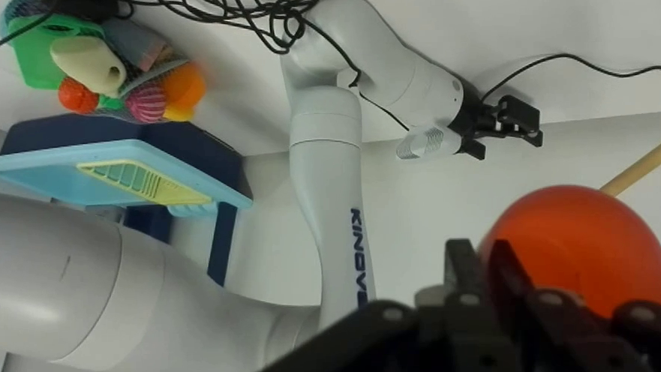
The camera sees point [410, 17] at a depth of 0.587 meters.
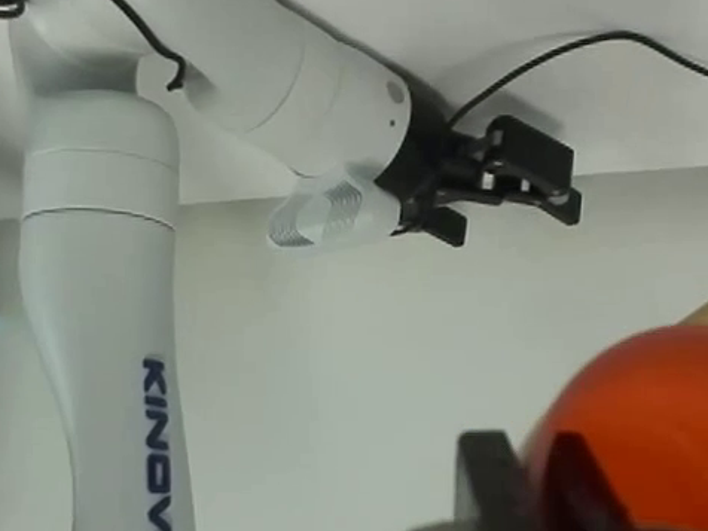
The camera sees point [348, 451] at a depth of 0.799 meters.
